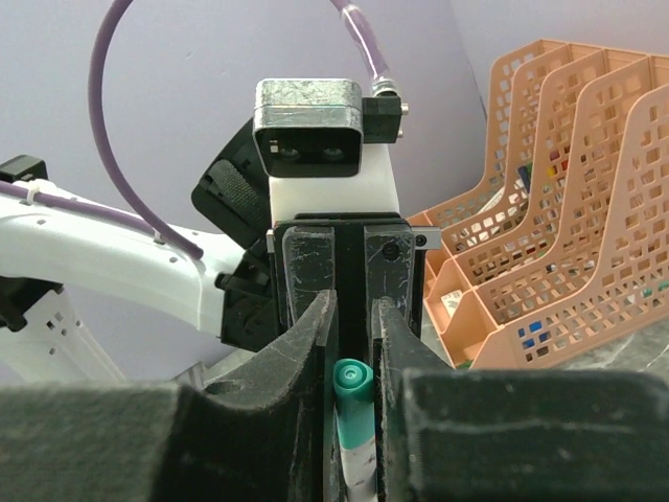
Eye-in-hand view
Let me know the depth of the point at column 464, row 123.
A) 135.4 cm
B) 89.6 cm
B) 89.6 cm
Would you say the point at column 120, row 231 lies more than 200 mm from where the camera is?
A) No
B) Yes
B) Yes
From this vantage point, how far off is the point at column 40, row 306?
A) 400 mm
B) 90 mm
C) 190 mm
A) 400 mm
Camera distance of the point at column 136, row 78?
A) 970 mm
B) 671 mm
B) 671 mm
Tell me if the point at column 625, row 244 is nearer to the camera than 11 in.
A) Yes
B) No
B) No
